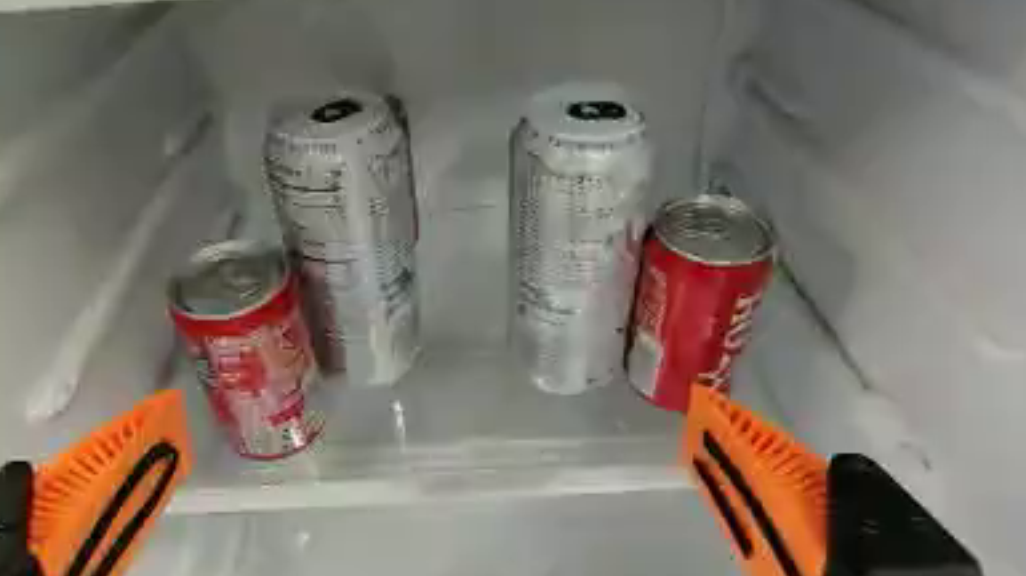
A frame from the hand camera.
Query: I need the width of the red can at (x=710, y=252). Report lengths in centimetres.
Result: 5.4
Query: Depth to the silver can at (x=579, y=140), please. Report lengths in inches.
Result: 10.3
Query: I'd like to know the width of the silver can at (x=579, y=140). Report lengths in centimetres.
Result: 5.8
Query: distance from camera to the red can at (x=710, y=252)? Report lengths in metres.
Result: 0.285
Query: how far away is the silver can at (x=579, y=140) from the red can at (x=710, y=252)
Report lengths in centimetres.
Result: 8.2
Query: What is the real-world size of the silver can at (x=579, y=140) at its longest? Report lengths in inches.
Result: 6.3
